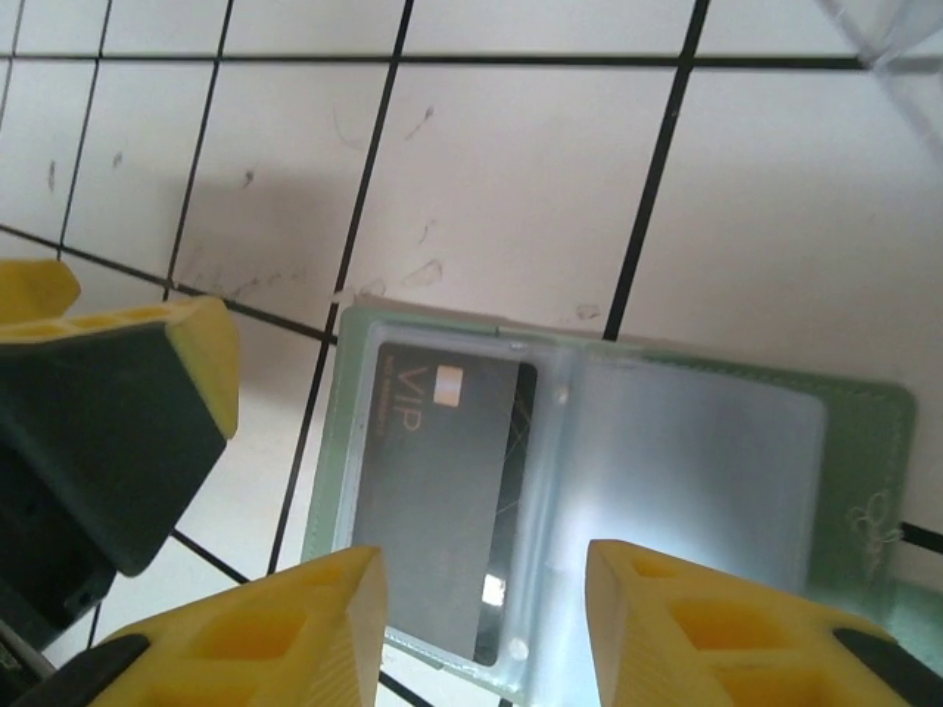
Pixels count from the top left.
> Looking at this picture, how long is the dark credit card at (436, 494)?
8.8 centimeters
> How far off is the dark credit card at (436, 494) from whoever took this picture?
17.9 centimeters
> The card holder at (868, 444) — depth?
12.8 centimeters
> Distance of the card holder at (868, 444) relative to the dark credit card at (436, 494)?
11.3 centimeters
